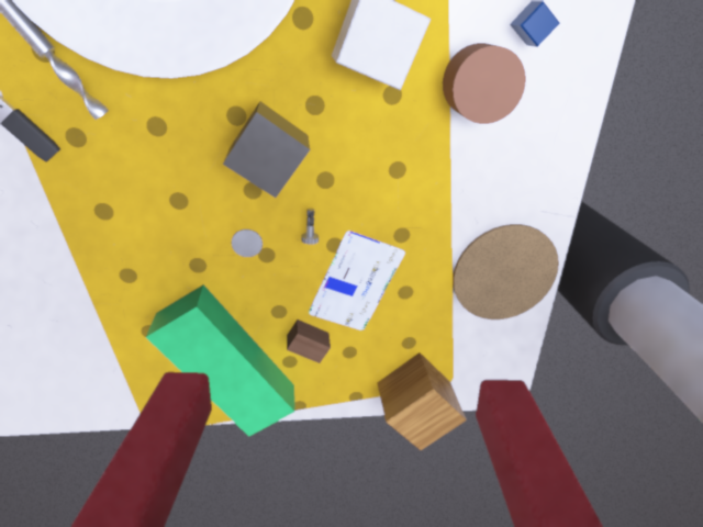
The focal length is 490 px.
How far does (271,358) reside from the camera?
1.478 feet

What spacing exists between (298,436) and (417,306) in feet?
4.159

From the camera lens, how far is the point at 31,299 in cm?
39.9

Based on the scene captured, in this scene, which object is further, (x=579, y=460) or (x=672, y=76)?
(x=579, y=460)

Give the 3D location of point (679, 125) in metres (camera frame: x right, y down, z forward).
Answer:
(0.814, -0.342, 1.224)

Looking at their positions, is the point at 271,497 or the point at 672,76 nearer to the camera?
the point at 672,76

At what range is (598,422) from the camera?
1.703 meters

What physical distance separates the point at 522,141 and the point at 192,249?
0.893ft

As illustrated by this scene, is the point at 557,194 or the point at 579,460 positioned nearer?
the point at 557,194

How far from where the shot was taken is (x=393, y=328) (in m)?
0.450

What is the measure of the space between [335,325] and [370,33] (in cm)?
24.4

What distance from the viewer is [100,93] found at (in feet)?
1.087

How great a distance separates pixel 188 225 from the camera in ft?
1.253

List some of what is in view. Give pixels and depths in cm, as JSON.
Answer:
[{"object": "cube", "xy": [380, 40], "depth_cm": 29.5}, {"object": "card", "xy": [356, 280], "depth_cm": 42.1}, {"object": "block", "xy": [267, 149], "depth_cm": 32.0}, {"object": "cap", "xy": [483, 82], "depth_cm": 32.9}, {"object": "bolt", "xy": [310, 230], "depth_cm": 38.4}, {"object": "coin", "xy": [246, 243], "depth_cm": 39.2}]

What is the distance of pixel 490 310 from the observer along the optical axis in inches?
17.61

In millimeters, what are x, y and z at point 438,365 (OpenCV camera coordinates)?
(84, 98, 476)

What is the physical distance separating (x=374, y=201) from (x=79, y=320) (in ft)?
0.868

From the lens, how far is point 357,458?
5.429ft
